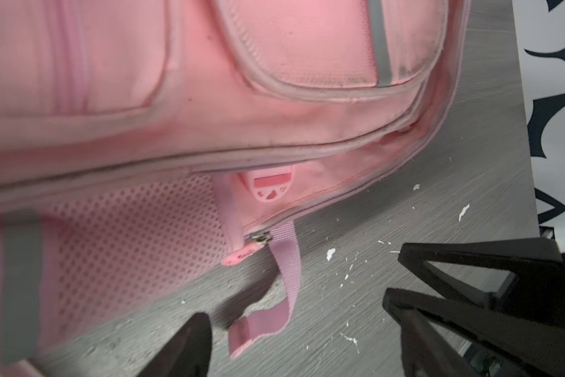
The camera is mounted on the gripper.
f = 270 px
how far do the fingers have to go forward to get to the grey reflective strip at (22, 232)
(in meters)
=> 0.024 meters
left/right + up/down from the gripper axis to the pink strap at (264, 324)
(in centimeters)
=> 2.2 centimeters left, 7.1 centimeters down
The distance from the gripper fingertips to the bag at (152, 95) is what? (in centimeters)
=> 9.3 centimeters
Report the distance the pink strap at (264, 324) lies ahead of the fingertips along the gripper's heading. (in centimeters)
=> 5.5 centimeters
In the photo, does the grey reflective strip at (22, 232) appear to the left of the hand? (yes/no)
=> Yes
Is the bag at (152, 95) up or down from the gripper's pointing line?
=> Up
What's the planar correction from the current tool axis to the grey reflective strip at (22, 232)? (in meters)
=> 0.105 meters left, 0.022 meters up
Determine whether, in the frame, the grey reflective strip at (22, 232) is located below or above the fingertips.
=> Above
